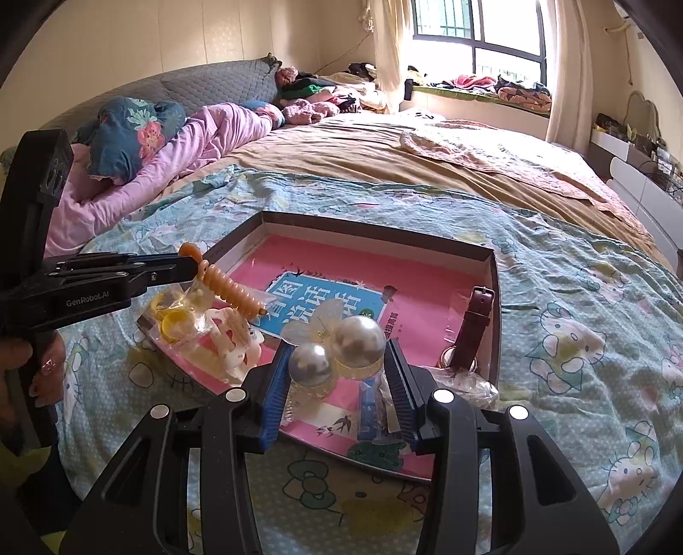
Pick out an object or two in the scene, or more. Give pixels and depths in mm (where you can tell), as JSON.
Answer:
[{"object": "orange ridged plastic hair clip", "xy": [231, 290], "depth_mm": 182}, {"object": "clear bow", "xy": [337, 342]}, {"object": "brown leather watch strap", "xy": [474, 329], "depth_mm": 147}]

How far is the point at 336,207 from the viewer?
1.428ft

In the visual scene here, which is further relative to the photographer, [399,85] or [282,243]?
[399,85]

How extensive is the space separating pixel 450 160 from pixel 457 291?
487 millimetres

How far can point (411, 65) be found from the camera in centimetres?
204.8

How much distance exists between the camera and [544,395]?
14.7 centimetres

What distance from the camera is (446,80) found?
1.988 metres

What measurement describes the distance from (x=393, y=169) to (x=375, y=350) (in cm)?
55.4

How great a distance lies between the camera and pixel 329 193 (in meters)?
0.476

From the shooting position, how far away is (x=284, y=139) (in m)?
1.016

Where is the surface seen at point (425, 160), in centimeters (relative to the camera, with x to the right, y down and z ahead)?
(21.6, -29.9, 57.8)

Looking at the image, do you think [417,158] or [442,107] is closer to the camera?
[417,158]

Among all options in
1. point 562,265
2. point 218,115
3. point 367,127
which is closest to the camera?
point 562,265

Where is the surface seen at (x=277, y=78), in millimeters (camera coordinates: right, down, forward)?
(-508, -1685, 1659)

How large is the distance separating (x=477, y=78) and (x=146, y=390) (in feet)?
10.761

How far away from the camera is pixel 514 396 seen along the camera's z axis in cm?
15.6

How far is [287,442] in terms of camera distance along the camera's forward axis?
0.150m

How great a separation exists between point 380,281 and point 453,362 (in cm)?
13.1
